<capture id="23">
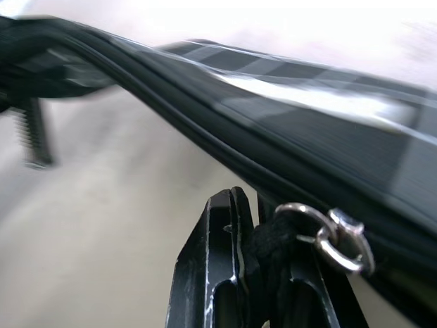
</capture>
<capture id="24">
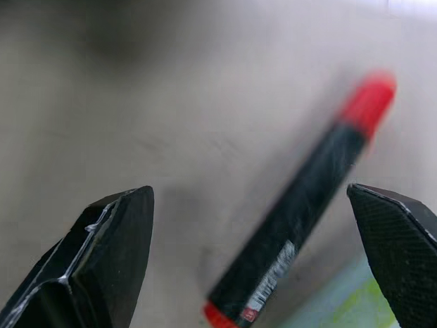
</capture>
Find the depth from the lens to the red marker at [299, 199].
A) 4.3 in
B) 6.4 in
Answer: A
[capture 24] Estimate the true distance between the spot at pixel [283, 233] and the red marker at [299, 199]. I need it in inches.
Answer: 0.6 in
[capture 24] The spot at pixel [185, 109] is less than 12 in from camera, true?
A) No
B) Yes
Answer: B
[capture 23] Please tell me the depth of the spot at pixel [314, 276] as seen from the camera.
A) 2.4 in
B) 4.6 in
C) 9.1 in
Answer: A
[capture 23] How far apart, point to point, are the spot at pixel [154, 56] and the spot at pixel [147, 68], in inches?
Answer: 0.2 in
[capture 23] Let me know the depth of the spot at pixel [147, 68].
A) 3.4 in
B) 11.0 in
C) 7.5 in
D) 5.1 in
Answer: A
